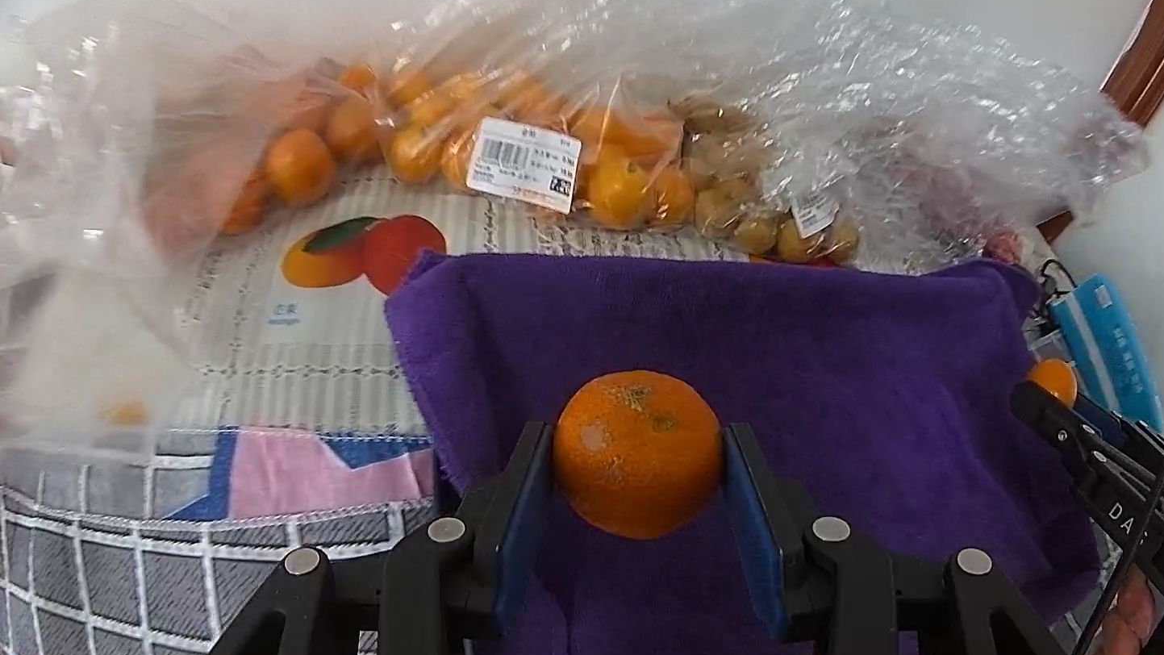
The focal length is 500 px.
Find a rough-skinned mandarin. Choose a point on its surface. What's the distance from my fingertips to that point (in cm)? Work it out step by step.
Where the fingertips would meet: at (634, 437), depth ≈ 13.1 cm
Rough-skinned mandarin: at (638, 452), depth ≈ 10.0 cm
Ahead = object depth - fingertip depth = 10.0 - 13.1 = -3.1 cm
Right of the fingertips ≈ 0.1 cm
Down from the fingertips ≈ -0.5 cm
Straight-line distance = √(ahead² + right² + down²) = √((-3.1)² + 0.1² + (-0.5)²) = 3.1 cm
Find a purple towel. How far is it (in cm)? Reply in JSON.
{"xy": [727, 331], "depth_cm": 22.1}
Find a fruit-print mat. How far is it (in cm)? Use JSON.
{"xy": [323, 298], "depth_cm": 19.0}
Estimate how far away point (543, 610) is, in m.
0.137
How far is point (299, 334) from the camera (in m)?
0.178
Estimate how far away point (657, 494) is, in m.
0.099
